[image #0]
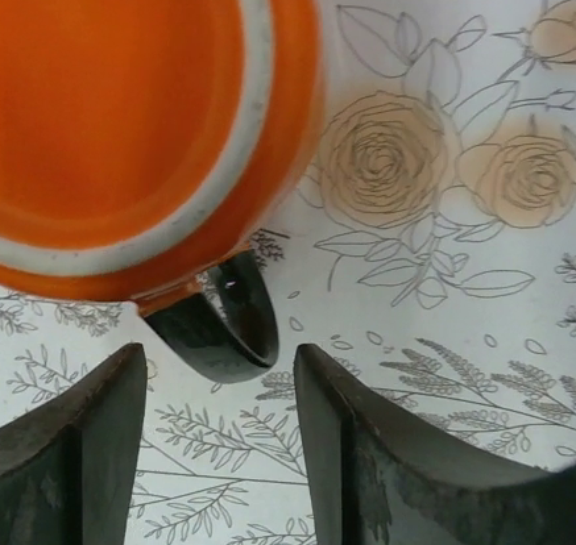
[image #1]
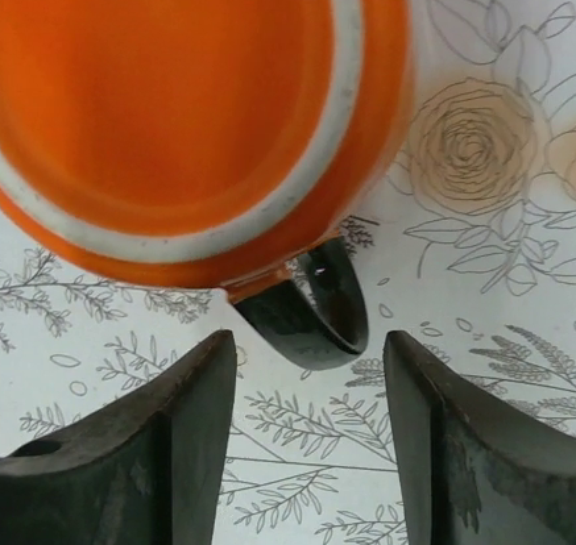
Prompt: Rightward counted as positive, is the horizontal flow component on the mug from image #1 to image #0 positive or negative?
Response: negative

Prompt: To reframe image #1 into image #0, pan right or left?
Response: right

